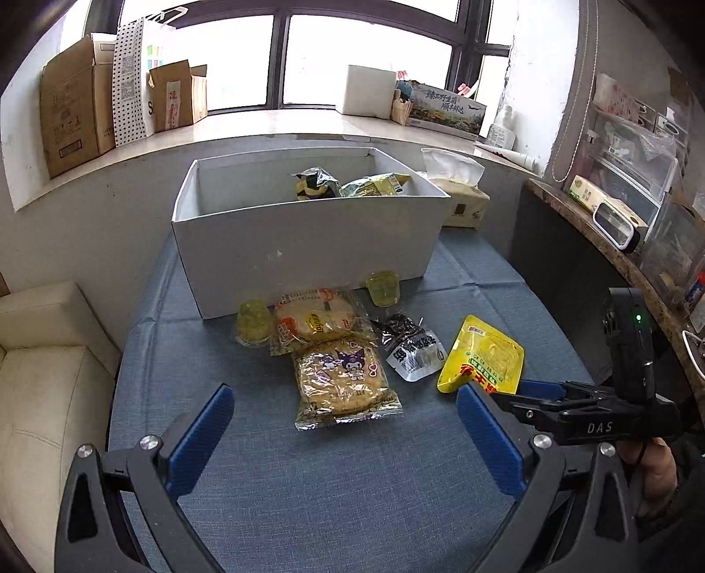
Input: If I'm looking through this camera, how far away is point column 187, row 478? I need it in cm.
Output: It's about 6.5 cm away.
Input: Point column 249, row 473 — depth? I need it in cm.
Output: 16.9 cm, roughly.
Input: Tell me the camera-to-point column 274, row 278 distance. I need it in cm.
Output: 26.1 cm, roughly.
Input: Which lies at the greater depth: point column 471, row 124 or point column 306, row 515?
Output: The more distant is point column 471, row 124.
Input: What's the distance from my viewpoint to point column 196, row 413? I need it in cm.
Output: 8.4 cm from the camera.
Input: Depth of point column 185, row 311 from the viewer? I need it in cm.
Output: I'd estimate 26.7 cm.
